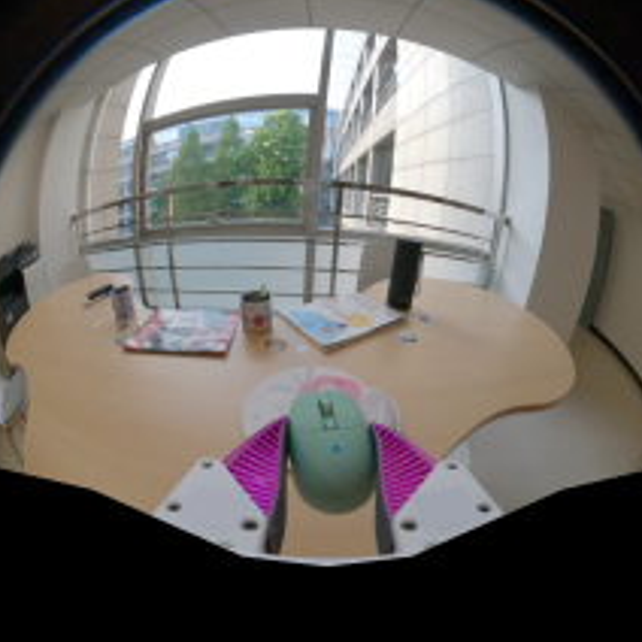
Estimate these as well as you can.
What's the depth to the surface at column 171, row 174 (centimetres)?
About 162.6 centimetres
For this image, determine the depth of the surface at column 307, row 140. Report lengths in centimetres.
About 153.7 centimetres
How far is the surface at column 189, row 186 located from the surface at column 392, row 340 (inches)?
About 74.0 inches
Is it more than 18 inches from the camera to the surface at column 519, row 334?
Yes
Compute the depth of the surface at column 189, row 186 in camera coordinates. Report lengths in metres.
About 1.630 metres
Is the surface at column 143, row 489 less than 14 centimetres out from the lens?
No
